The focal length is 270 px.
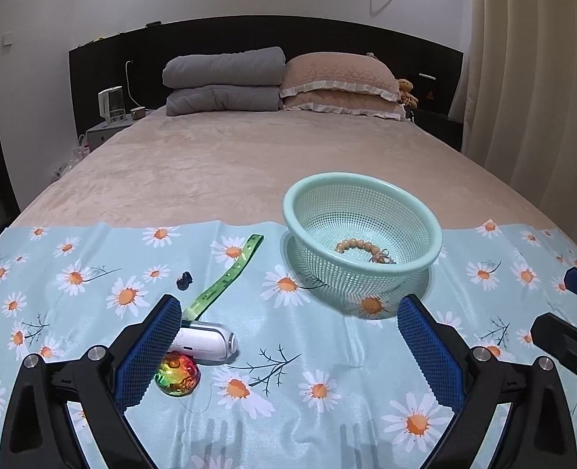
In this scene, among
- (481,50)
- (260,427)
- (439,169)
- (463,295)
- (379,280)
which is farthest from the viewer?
(481,50)

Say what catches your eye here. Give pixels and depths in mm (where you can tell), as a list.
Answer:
- rainbow shiny ball (177, 379): 207 mm
- mint green mesh basket (420, 217)
- daisy cloth (311, 374): 231 mm
- bead bracelet (357, 245)
- green strap (230, 276): 328 mm

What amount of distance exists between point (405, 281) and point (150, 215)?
1.393 feet

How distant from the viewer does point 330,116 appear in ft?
4.00

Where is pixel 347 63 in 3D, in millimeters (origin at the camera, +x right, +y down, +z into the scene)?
(322, -929, 1239)

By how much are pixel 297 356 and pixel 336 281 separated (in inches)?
3.88

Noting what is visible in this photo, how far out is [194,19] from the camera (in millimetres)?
1285

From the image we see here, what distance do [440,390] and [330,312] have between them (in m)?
0.23

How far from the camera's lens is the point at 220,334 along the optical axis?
239 mm

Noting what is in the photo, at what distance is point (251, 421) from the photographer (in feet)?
0.62

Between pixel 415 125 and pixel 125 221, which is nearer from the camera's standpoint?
pixel 125 221

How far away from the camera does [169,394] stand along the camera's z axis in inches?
7.88

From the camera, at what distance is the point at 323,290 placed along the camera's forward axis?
32.3 centimetres

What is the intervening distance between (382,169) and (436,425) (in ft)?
1.98

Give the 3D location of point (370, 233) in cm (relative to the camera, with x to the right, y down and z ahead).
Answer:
(13.3, -0.1, 42.5)

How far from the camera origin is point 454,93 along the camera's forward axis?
1.58 metres

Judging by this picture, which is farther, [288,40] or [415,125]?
[288,40]

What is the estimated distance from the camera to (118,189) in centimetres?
52.2
